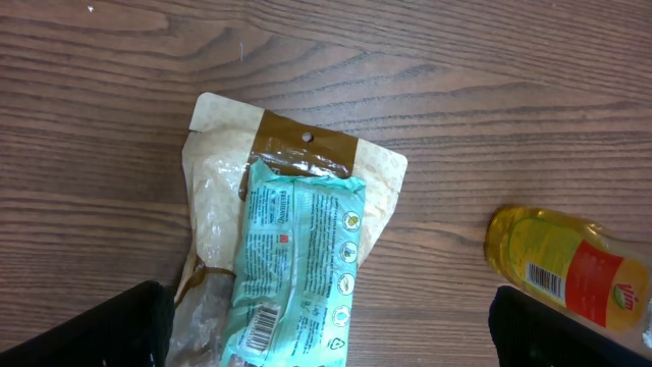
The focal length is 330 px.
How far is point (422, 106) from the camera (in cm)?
24.7
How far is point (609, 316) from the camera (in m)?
0.196
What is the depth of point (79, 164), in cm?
21.3
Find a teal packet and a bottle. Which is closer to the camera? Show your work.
Teal packet: at (286, 330), depth ≈ 19.7 cm
Bottle: at (555, 254), depth ≈ 22.0 cm
Compare the depths: 19.7 < 22.0
Closer to the camera: teal packet
